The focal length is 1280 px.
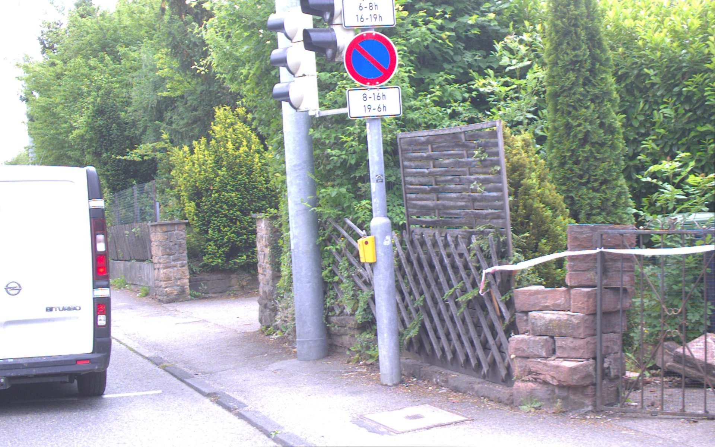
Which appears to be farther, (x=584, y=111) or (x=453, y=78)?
(x=453, y=78)

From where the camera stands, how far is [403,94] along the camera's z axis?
11481 millimetres

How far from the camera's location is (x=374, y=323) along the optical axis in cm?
1080

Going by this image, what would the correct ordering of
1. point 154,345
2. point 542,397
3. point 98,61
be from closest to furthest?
1. point 542,397
2. point 154,345
3. point 98,61

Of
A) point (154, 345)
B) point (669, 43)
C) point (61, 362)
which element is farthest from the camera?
point (154, 345)

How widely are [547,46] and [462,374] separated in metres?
4.08

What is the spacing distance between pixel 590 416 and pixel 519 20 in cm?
632

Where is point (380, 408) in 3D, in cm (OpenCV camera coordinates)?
(18, 133, 907)

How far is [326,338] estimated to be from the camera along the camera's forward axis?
11.3 metres

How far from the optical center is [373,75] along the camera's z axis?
31.4 feet

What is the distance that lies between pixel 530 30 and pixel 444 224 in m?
2.46

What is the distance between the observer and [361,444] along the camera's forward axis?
789cm

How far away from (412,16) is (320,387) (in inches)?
138

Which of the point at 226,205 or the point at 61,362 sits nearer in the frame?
the point at 61,362

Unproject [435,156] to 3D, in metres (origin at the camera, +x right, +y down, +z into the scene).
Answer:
(0.61, -0.47, 9.67)

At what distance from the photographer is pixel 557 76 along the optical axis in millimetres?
10149

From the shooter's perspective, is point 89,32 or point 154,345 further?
point 89,32

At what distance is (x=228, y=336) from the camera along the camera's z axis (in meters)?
14.4

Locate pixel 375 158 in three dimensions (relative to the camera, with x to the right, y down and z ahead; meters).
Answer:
(0.18, -0.53, 11.21)

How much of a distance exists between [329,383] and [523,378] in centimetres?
240

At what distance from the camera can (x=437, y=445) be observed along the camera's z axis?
7.65 meters

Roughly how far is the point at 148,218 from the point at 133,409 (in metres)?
13.4

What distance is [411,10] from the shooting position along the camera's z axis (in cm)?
1148
